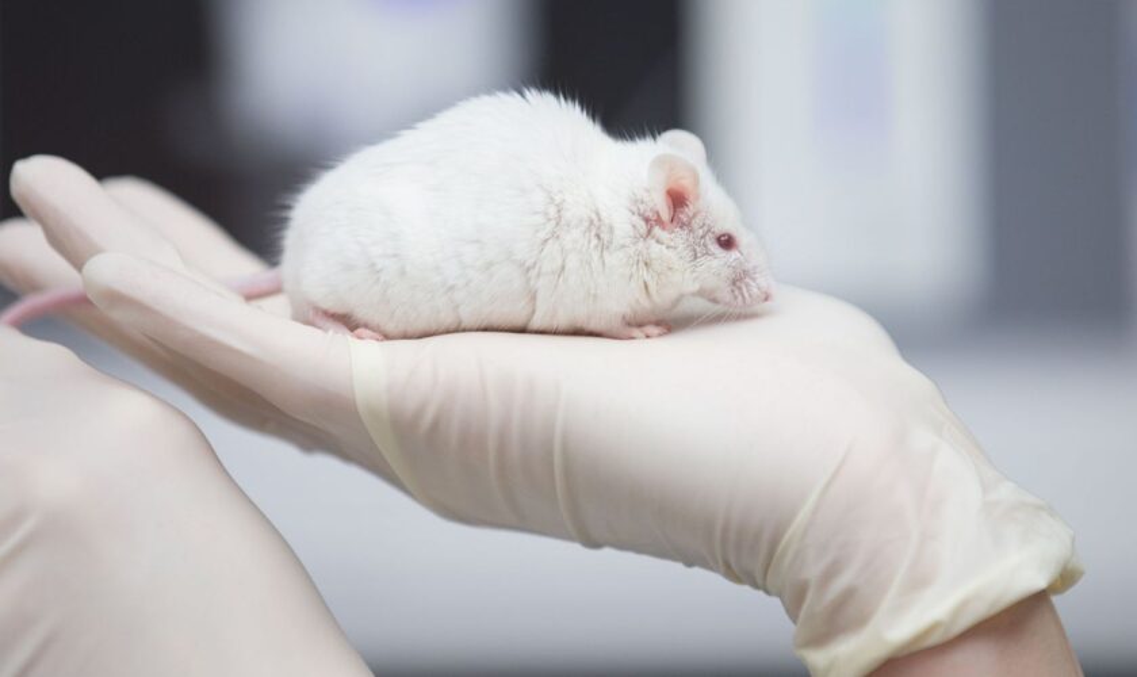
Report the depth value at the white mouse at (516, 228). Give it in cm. I'd say 32.8 cm.
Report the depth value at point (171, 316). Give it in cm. I'd say 31.9 cm.
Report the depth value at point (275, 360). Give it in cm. I'd say 31.7 cm.
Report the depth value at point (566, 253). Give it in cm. I'd say 33.1 cm.
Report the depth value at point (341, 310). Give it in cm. I'd say 33.3 cm.
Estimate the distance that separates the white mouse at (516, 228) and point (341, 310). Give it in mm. The distance is about 35 mm.
